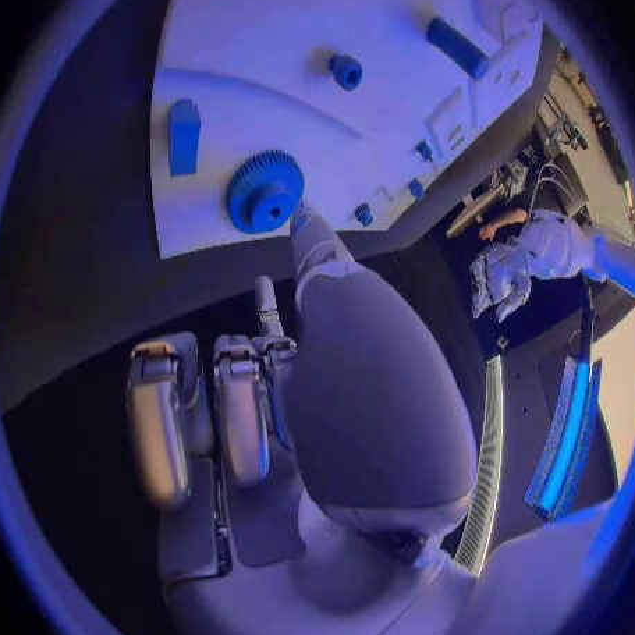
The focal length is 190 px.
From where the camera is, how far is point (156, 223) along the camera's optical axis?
0.09m

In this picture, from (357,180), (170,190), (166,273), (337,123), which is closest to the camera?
(170,190)

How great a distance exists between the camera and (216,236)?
0.456 ft

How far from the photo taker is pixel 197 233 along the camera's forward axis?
4.83 inches

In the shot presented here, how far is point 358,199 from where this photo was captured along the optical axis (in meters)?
0.22

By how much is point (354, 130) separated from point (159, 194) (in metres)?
0.14

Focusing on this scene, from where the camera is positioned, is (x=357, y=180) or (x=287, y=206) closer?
(x=287, y=206)

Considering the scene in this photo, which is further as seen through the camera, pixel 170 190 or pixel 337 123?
pixel 337 123

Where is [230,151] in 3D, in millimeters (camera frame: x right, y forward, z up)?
(-52, 87, 79)

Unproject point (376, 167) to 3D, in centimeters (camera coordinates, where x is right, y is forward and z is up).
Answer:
(6.6, 17.7, 13.3)

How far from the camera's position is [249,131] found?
84mm

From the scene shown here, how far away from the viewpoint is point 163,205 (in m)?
0.09

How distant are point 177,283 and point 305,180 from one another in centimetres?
14.8

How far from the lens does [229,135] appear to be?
0.08m

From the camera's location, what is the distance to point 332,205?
0.20 metres

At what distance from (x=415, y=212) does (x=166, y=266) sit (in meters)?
0.47

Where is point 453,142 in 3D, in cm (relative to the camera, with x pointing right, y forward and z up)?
(18.6, 17.2, 19.1)

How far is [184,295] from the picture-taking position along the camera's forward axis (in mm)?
180

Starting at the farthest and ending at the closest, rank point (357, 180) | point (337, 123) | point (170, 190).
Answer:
point (357, 180) > point (337, 123) > point (170, 190)

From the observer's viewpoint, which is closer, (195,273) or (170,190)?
(170,190)

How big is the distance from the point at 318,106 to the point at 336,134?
0.03 m

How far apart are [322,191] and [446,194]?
41.4cm

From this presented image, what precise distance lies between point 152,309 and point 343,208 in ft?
0.80
